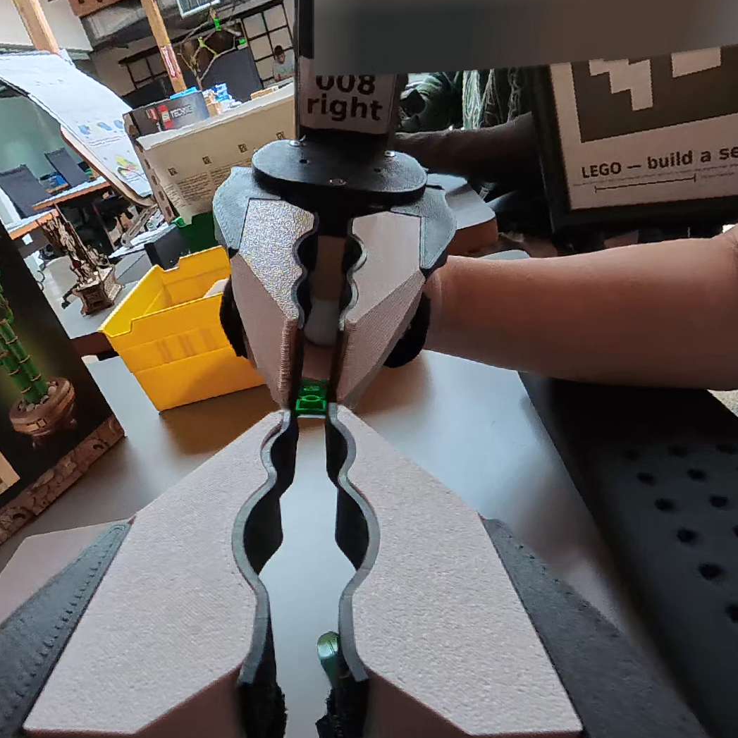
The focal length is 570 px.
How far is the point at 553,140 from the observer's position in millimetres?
675

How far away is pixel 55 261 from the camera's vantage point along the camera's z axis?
4.373 meters

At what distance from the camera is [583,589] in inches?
10.76

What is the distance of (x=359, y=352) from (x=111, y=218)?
17.489ft

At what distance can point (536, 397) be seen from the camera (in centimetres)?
41.0

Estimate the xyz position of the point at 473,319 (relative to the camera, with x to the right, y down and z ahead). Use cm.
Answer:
(6.1, -2.6, 36.0)

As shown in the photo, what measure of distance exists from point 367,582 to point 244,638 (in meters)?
0.020

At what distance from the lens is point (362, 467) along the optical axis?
0.108 metres

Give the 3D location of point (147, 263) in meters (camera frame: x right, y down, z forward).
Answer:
(-0.476, -0.218, 1.226)

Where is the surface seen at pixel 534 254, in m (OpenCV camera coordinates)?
(0.243, -0.161, 0.922)

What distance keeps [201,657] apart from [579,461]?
302 mm

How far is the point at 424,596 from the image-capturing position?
7.8cm

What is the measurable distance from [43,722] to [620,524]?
278 mm

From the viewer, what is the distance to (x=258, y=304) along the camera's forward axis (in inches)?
6.97

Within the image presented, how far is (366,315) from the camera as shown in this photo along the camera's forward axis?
17.2 centimetres

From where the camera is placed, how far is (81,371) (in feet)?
1.680
